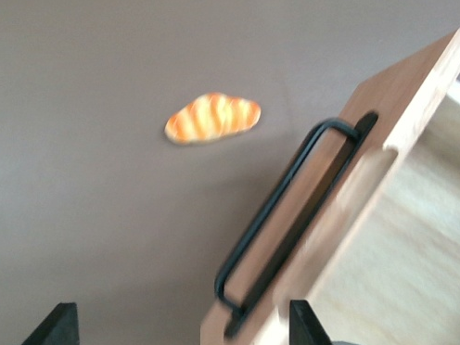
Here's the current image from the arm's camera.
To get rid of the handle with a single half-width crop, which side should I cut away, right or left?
Right.
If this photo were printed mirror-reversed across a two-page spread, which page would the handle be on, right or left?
Left.
